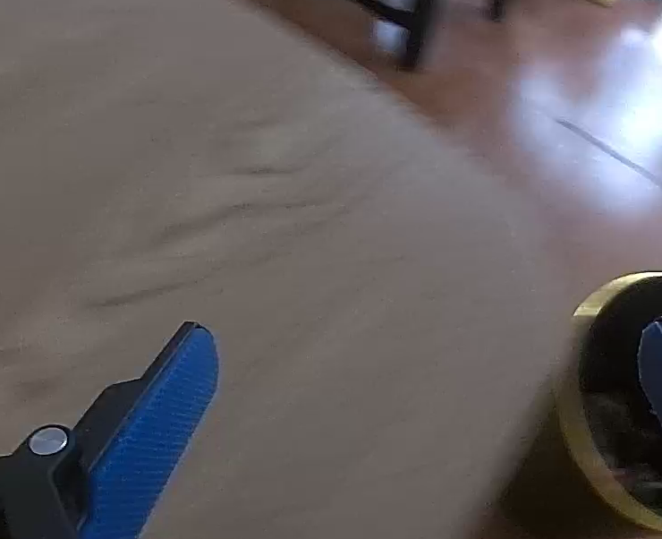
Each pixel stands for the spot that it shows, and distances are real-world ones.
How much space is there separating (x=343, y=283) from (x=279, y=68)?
0.441ft

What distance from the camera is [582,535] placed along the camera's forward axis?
19.96 inches

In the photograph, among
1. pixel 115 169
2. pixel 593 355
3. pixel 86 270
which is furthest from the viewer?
pixel 593 355

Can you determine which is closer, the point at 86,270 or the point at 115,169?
the point at 86,270

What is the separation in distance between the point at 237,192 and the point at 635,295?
1.289 feet

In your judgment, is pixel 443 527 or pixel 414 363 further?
pixel 414 363

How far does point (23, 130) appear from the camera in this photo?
0.24 m

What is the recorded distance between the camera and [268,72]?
275mm

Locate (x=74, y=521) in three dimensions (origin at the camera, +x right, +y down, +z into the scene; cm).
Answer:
(-3.8, 3.7, 6.8)

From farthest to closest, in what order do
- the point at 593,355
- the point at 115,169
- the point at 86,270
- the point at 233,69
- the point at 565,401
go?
the point at 593,355 > the point at 565,401 > the point at 233,69 > the point at 115,169 > the point at 86,270

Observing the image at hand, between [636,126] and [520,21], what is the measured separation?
389mm

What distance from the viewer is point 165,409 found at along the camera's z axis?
0.319 feet

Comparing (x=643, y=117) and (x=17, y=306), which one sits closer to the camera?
(x=17, y=306)

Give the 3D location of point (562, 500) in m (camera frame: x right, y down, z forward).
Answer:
(0.194, 0.215, 0.431)

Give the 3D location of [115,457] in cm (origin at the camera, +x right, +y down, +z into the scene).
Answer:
(-3.5, 3.1, 7.9)

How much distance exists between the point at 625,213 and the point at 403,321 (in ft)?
2.55

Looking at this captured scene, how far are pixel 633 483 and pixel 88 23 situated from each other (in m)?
0.65

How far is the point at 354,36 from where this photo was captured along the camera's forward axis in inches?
40.76

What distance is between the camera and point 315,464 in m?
0.17

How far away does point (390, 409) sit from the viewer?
18.3 cm

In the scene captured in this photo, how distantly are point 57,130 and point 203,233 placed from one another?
0.10 meters

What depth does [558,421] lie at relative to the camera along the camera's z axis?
380 mm

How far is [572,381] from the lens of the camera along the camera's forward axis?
379 millimetres
